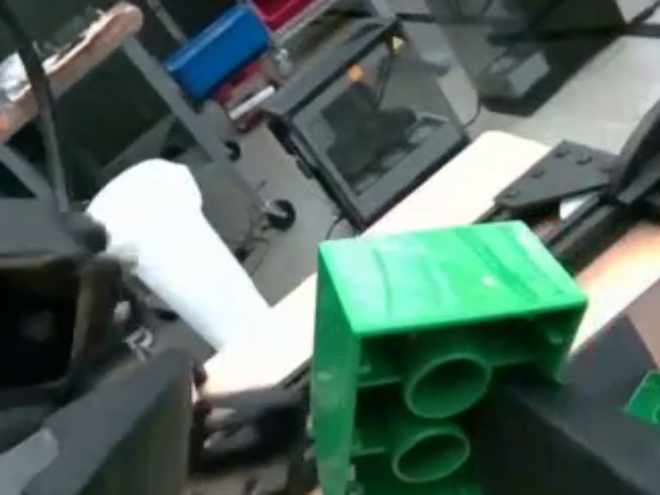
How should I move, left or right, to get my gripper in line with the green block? Hmm, right.
